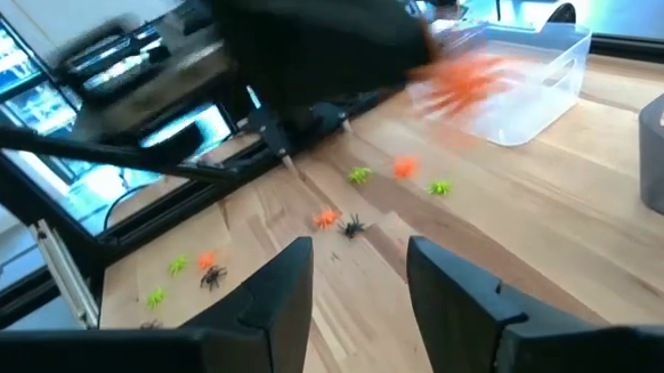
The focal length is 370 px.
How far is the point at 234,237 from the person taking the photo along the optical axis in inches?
18.82

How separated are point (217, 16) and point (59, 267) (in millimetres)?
469

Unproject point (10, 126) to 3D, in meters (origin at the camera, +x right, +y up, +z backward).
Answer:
(-0.364, 0.068, -0.411)

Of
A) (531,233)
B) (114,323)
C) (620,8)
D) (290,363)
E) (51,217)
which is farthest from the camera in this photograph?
(620,8)

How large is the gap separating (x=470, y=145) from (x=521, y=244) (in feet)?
0.530

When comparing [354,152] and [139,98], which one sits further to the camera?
[354,152]

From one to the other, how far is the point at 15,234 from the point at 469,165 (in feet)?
11.667

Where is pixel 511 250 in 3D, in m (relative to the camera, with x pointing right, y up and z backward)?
(0.157, -0.056, -0.323)

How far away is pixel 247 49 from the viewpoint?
0.433ft

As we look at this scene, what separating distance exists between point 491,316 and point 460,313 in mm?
11

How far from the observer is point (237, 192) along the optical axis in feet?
1.829

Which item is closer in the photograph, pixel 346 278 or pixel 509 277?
pixel 509 277

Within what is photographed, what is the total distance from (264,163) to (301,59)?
1.447 ft

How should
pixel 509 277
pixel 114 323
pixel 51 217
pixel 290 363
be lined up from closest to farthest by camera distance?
pixel 290 363, pixel 509 277, pixel 114 323, pixel 51 217

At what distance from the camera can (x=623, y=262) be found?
28.1 cm

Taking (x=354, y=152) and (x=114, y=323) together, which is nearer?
(x=114, y=323)

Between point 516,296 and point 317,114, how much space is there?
54.0 cm

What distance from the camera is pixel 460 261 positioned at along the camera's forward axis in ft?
0.282

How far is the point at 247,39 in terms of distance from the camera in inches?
5.13

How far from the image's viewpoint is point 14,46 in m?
2.522

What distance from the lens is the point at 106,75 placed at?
0.442 feet

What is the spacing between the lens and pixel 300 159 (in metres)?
0.567

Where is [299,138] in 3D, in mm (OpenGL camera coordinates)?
(-51, 74, -575)
